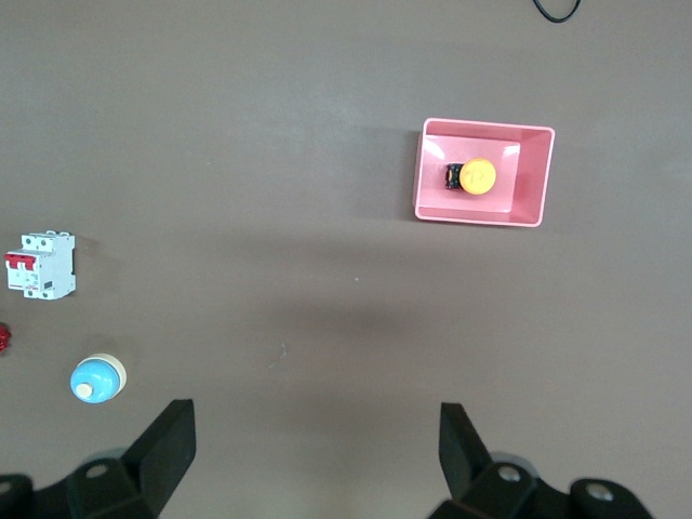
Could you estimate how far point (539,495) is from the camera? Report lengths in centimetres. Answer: 10.1
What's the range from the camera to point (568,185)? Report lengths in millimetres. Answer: 532
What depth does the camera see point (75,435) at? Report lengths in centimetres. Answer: 59.0
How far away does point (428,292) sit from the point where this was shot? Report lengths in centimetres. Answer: 55.6
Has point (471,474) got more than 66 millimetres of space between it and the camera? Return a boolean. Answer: True
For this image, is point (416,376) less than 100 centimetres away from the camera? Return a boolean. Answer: True
